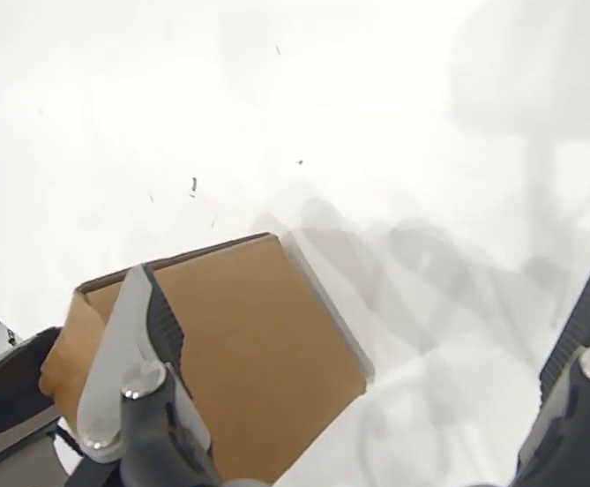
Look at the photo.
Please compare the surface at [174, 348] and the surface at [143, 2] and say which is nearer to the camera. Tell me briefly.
The surface at [174, 348] is closest.

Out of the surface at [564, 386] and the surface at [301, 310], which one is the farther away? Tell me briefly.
It would be the surface at [301, 310].

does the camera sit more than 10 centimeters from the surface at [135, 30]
Yes.

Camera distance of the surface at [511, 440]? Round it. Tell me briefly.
15 centimeters or so.

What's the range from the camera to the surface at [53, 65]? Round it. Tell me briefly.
Close to 31 centimeters.

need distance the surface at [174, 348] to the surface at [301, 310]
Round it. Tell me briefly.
Straight line: 8 centimeters.

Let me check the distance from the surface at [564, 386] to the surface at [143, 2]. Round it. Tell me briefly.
It's about 26 centimeters.

